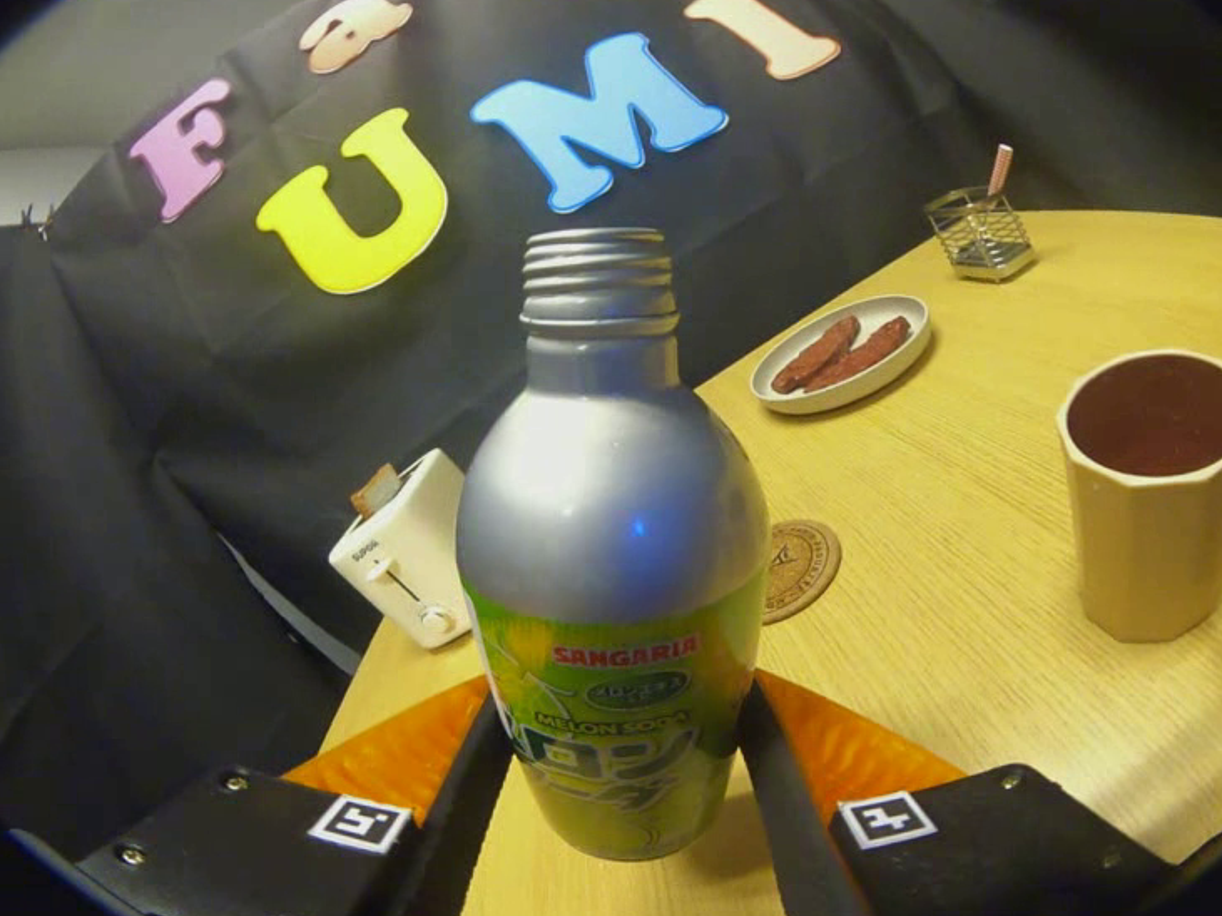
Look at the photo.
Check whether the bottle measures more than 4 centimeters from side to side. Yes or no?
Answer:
Yes.
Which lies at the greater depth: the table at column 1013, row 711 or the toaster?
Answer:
toaster
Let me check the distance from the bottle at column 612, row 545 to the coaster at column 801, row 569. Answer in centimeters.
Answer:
25.7
